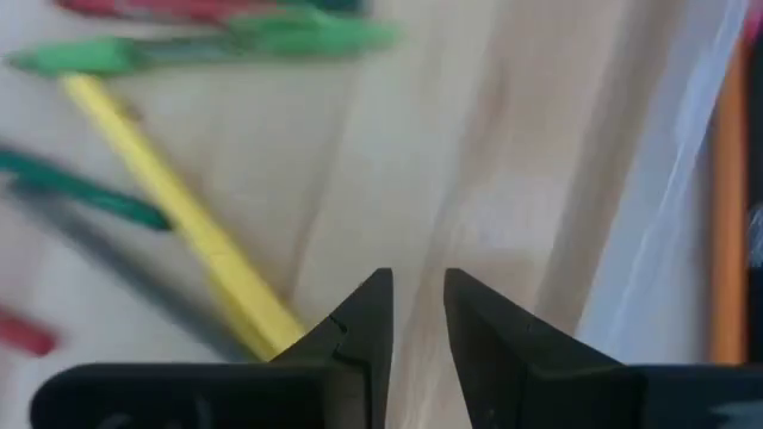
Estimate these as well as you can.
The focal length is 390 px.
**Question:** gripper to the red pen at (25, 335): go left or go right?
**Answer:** Easy: left.

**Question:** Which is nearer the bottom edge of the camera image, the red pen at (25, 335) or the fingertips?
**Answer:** The red pen at (25, 335) is nearer the bottom of the camera image than the fingertips.

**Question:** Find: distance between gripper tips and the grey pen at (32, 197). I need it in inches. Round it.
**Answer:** Something like 6 inches.

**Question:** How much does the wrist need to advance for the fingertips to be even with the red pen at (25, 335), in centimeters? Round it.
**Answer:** Something like 2 centimeters.

